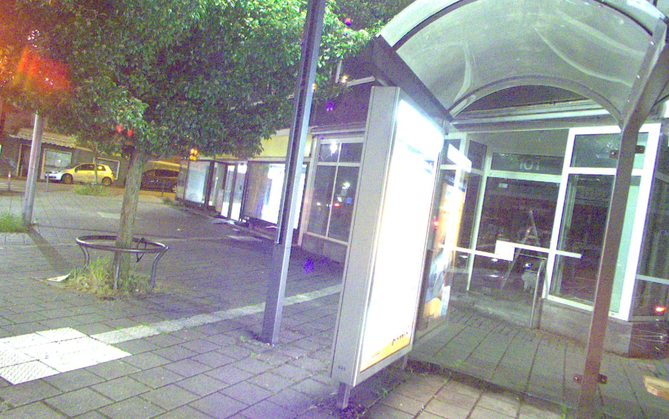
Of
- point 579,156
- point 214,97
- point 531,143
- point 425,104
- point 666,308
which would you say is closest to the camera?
point 425,104

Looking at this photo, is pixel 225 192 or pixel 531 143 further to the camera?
pixel 225 192

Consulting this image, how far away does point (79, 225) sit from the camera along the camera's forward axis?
37.4ft

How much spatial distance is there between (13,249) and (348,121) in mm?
8055

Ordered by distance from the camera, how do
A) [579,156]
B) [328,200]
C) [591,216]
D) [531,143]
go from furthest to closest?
[591,216]
[328,200]
[531,143]
[579,156]

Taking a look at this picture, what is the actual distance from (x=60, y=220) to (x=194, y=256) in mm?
5434

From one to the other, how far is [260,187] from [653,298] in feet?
38.2

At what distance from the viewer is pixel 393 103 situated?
3066 mm

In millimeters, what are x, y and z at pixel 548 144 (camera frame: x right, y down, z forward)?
(3911, -1142, 8445)

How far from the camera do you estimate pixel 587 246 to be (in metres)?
16.1

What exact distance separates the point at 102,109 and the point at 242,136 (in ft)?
6.76

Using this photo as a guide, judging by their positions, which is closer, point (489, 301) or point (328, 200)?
point (489, 301)

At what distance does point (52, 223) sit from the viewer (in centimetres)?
1089

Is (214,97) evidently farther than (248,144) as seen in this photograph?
No

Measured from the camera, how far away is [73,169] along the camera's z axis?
27.2 meters

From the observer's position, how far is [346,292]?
7578mm

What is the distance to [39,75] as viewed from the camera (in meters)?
4.53

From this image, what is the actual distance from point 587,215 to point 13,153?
1369 inches

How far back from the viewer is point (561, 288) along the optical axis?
7.06m

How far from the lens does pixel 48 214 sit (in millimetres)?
12786

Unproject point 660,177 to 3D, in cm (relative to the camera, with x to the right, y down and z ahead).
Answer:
(434, -41, 625)

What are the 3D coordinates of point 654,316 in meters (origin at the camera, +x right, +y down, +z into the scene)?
(4.54, 1.47, 6.64)

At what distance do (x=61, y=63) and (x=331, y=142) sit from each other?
25.8ft
